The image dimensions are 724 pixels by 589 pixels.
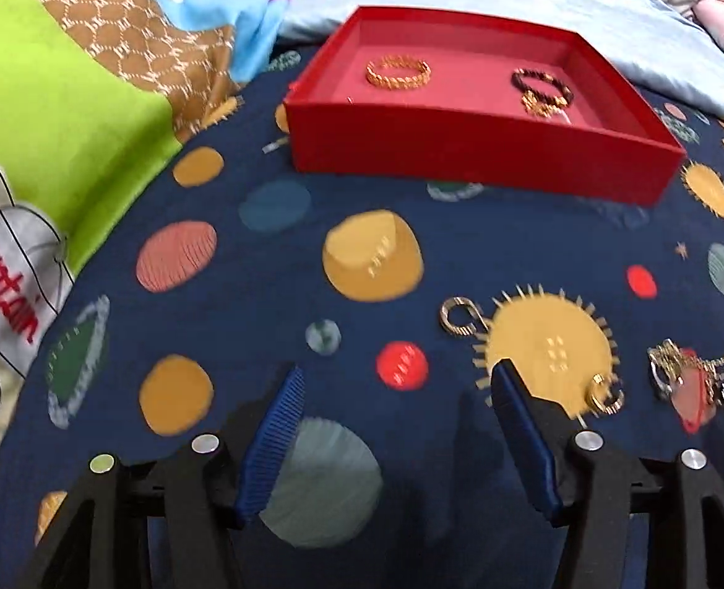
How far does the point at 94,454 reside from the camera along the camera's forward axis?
0.126 meters

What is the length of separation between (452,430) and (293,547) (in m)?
0.073

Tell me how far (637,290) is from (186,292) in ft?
0.765

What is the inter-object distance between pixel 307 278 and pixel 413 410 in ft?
0.256

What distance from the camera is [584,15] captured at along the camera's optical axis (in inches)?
15.92

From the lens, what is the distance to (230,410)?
0.142 metres

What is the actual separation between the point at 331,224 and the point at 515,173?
10.7 centimetres

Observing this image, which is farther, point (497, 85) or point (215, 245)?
point (497, 85)

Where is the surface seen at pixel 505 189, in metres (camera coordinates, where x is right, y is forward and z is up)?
(0.083, 0.204, 0.060)

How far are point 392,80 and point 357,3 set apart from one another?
18.6cm

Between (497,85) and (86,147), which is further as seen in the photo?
(497,85)

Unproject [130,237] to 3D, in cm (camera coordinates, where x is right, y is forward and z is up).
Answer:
(-14.3, 20.1, 3.2)

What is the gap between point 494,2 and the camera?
388 mm

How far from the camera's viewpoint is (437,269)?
6.97 inches

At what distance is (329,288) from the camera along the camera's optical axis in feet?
0.568

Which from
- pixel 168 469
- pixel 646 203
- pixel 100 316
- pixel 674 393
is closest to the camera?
pixel 168 469

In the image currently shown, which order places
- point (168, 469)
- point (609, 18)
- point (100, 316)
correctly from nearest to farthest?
point (168, 469) → point (100, 316) → point (609, 18)

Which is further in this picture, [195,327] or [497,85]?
[497,85]

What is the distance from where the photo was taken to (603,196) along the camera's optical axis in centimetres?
19.5

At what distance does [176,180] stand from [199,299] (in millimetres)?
106

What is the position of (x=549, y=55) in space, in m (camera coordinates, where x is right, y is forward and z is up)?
(0.200, 0.316, 0.258)

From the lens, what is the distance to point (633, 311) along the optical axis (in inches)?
6.18

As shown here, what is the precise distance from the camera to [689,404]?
12.5cm
